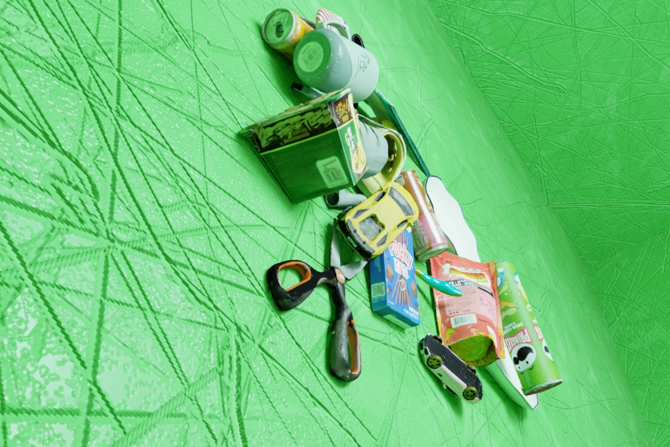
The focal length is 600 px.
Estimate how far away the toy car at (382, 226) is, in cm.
77.9
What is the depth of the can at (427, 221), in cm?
99.5
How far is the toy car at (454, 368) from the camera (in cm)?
84.2
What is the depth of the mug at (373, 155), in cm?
82.3
